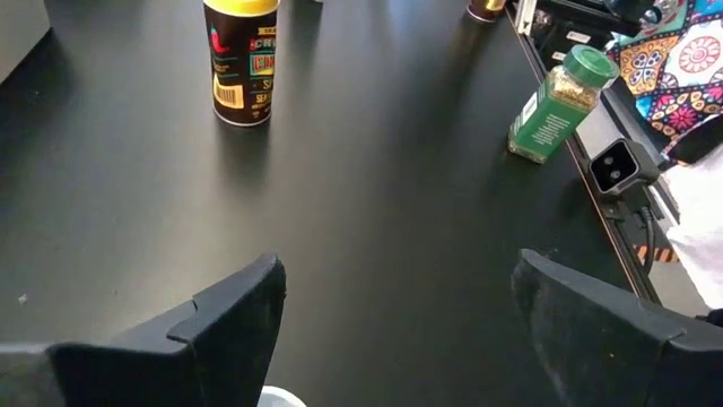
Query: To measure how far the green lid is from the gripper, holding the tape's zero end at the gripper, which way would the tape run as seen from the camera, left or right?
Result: right
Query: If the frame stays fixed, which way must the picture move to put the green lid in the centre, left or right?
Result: left
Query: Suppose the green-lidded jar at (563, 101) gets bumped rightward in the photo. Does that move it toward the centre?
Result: no
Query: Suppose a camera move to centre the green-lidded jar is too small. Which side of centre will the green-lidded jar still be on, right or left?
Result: right
